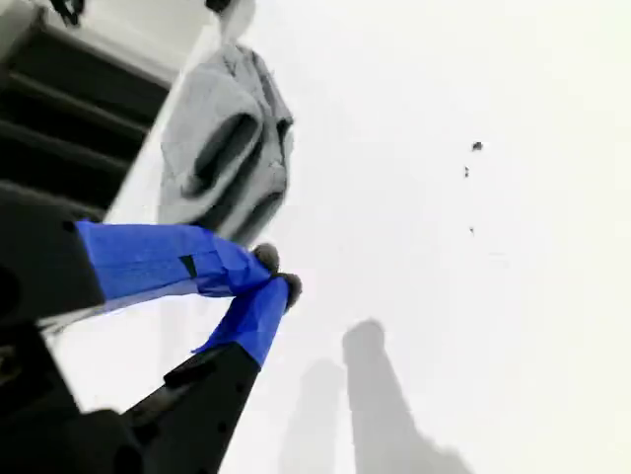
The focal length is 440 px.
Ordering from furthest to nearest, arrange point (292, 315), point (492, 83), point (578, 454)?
1. point (292, 315)
2. point (492, 83)
3. point (578, 454)

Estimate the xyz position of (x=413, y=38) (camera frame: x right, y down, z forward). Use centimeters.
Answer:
(3.6, -7.5, 17.0)

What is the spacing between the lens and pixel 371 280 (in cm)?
15.3

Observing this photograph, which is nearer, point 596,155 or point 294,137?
point 596,155

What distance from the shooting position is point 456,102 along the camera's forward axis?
0.468 ft

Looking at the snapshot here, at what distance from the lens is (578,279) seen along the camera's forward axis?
0.345 feet

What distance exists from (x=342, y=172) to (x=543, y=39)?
0.084 metres

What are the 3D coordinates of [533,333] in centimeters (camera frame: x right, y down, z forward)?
(5.3, 2.4, 11.1)

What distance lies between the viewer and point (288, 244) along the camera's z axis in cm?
20.1

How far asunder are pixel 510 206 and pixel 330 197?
8.0cm

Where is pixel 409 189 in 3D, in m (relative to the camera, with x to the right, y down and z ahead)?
(0.031, -0.016, 0.149)

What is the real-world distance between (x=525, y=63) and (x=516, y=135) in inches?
0.83

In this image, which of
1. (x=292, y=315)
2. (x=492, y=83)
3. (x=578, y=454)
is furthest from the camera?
(x=292, y=315)

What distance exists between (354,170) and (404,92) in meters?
0.034

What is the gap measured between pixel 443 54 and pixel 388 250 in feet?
0.228

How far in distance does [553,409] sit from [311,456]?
0.286 ft

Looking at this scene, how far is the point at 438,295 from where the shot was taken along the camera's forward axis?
0.132 meters

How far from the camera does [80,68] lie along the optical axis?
1.609 m

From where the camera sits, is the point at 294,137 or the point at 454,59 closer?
the point at 454,59

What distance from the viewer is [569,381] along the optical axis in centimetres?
10.1

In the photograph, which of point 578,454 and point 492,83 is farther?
point 492,83

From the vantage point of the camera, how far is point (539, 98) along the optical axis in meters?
0.121

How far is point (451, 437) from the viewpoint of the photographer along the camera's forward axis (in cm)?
12.1
